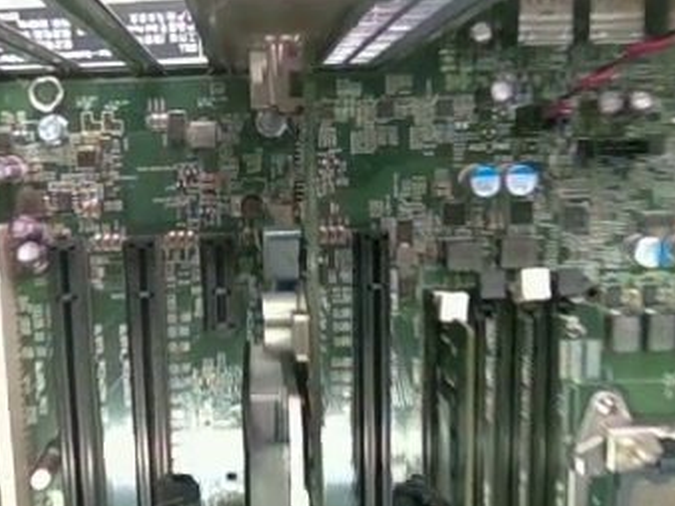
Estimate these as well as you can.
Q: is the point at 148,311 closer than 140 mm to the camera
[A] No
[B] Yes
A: A
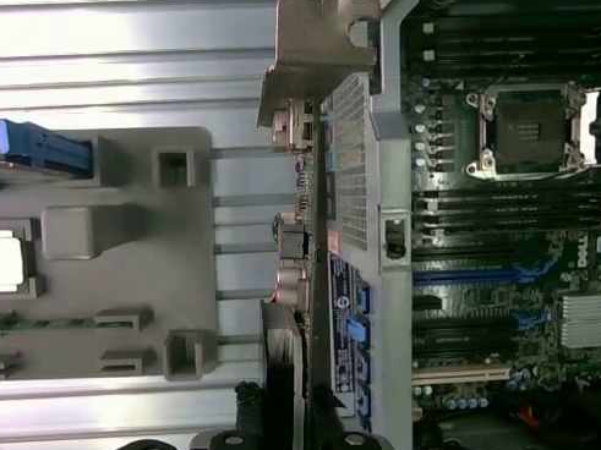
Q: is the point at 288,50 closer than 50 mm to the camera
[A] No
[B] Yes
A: A
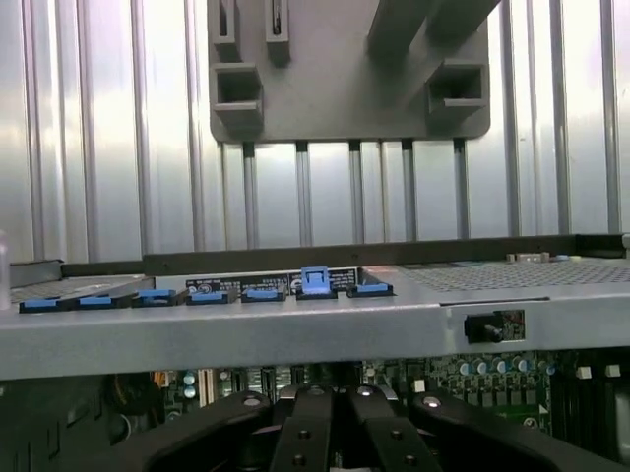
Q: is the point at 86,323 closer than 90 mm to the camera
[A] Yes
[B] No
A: B
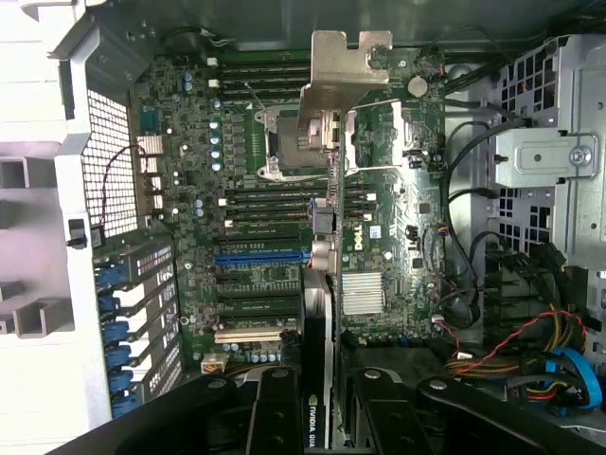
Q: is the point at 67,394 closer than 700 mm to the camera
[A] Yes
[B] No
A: A
